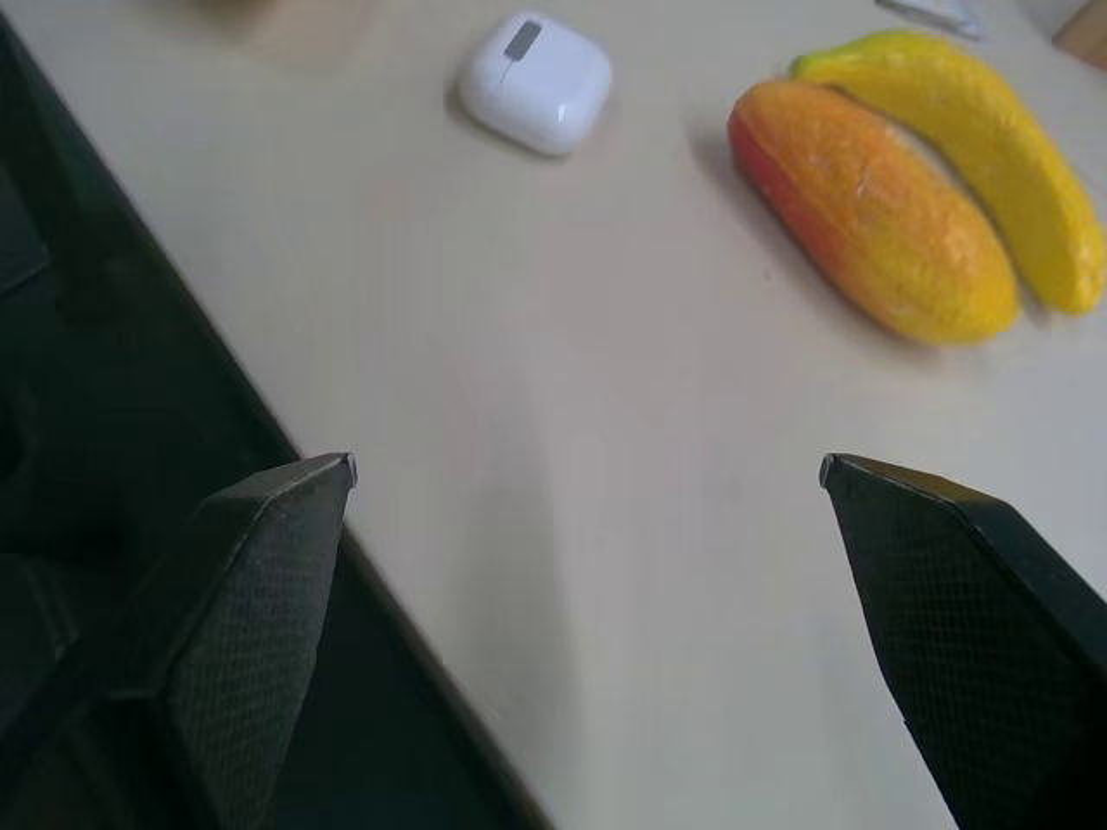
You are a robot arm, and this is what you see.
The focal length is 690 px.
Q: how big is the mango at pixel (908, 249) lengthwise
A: 11.5 cm
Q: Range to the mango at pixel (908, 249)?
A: 21.3 cm
